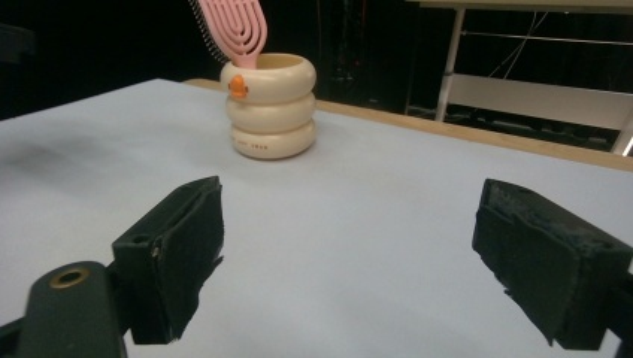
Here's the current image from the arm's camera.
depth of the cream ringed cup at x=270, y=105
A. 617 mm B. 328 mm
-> B. 328 mm
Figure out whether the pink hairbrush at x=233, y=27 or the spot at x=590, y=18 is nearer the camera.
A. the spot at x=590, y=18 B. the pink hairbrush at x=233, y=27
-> B. the pink hairbrush at x=233, y=27
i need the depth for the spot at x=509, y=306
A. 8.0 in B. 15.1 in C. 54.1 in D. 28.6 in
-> A. 8.0 in
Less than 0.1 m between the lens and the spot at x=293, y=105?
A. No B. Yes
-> A. No
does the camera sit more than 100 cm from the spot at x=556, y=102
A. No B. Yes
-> B. Yes
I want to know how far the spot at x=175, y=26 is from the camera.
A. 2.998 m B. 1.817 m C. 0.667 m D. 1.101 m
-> D. 1.101 m
